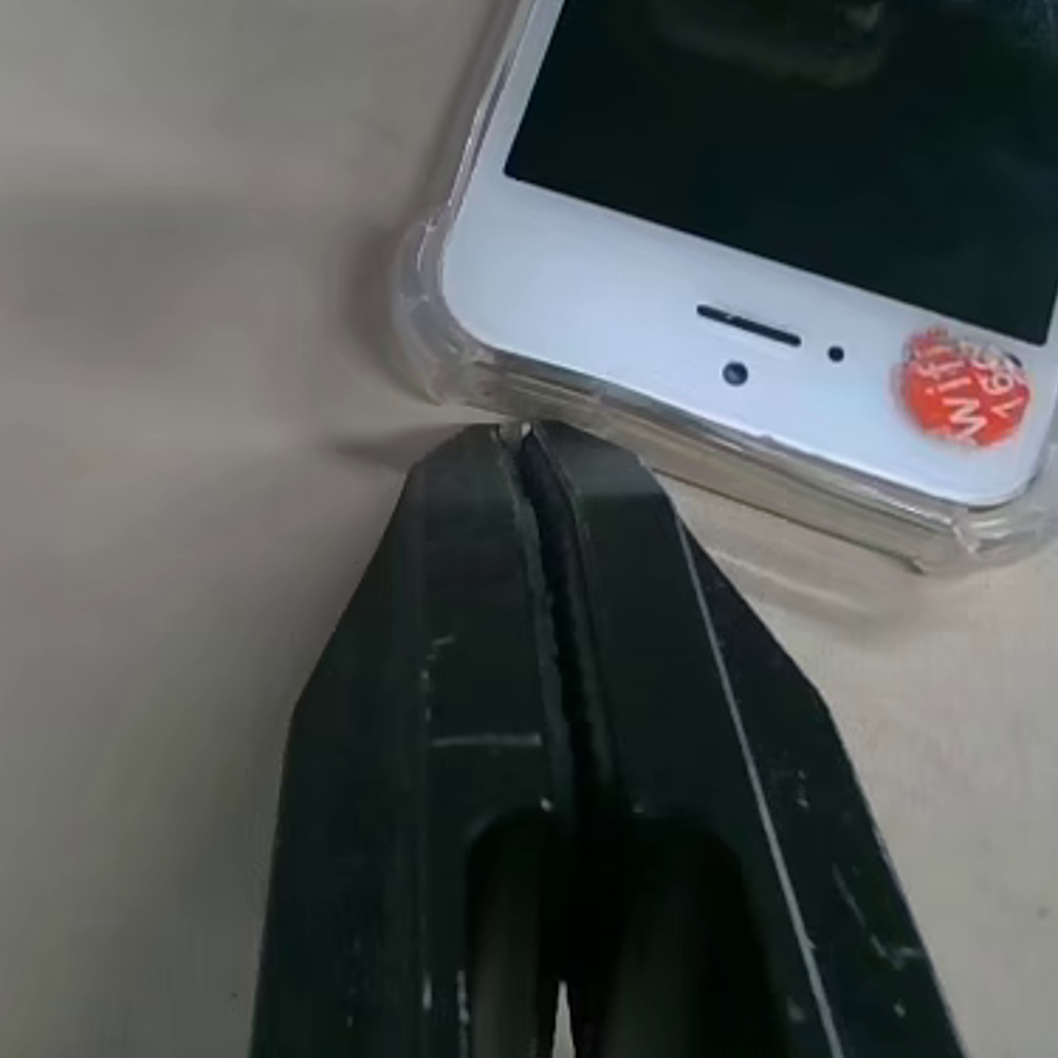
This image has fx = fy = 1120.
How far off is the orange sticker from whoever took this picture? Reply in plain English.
That's 0.095 m.
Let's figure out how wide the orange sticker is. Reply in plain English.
Close to 0.011 m.
